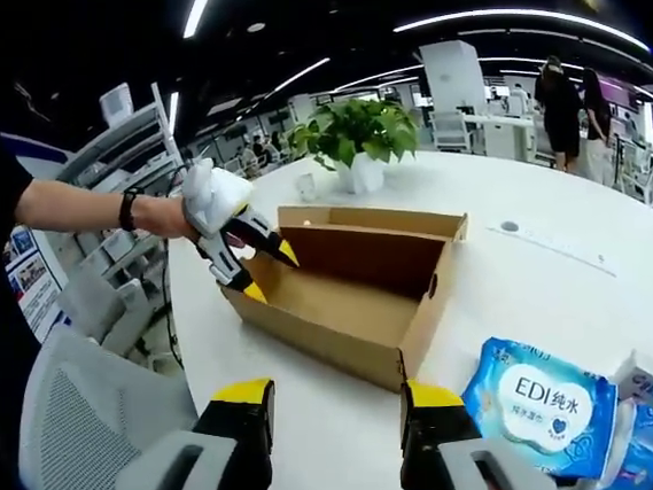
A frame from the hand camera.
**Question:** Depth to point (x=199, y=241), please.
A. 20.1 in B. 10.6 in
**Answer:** B

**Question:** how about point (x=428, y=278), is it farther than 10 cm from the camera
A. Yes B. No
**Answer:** A

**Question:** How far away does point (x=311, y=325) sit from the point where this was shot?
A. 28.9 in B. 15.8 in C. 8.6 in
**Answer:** C

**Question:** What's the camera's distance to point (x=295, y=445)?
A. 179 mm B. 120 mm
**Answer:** A

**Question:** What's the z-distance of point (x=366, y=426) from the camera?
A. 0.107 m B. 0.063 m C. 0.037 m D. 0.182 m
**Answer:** D

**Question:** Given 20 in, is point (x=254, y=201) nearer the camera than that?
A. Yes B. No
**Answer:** B

